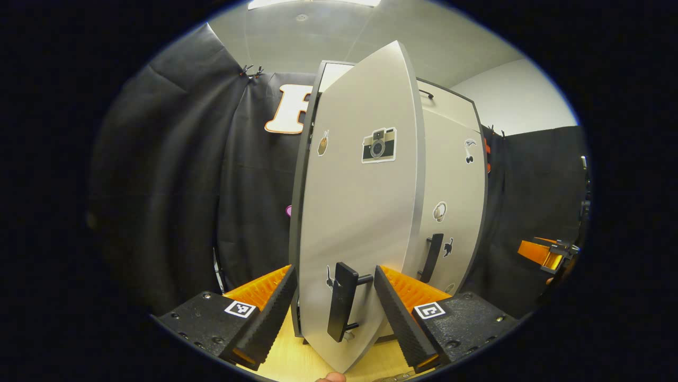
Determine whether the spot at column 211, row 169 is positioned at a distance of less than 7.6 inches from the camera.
no
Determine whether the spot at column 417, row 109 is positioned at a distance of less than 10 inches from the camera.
yes
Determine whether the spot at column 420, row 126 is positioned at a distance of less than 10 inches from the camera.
yes
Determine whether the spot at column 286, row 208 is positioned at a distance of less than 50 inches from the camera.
yes
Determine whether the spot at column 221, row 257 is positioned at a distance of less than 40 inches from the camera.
yes
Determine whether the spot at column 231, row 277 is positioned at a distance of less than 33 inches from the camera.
yes
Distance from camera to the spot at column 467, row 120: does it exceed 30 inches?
no
